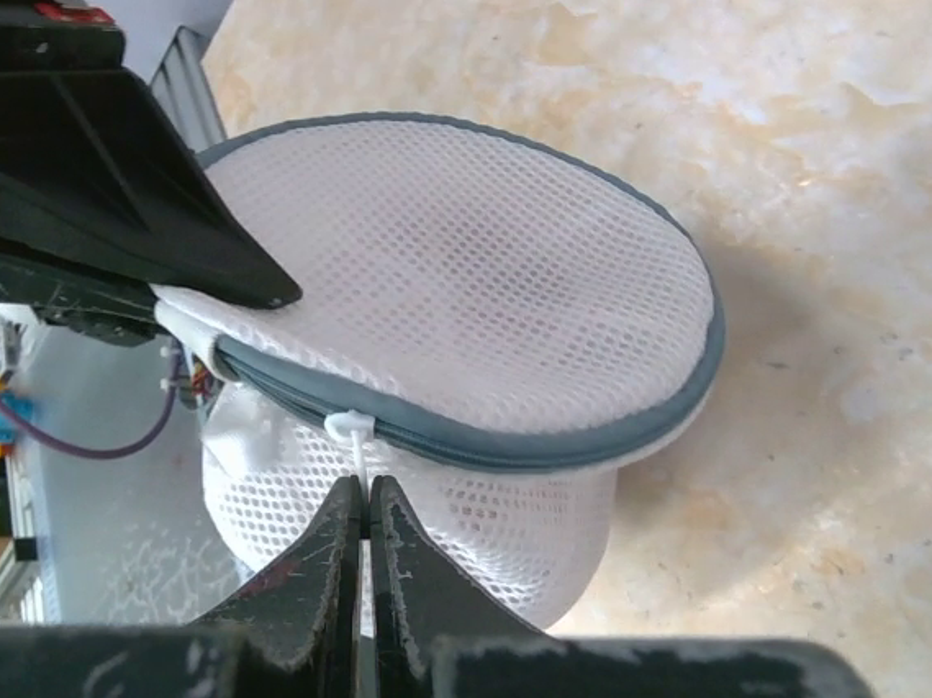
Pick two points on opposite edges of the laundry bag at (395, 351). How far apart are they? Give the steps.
True size ≈ 13.4 cm
Edge pixels: (158, 303), (697, 414)
Size in pixels = √((697 − 158)² + (414 − 303)²) = 550 px
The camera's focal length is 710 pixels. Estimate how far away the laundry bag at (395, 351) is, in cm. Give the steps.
Depth = focal length × true size / size in pixels = 710 × 13.4 / 550 = 17.3 cm
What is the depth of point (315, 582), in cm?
8.9
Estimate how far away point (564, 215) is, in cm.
21.3
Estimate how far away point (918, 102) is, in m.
0.233
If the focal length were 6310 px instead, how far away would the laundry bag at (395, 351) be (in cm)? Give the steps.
Depth = focal length × true size / size in pixels = 6310 × 13.4 / 550 = 153.7 cm
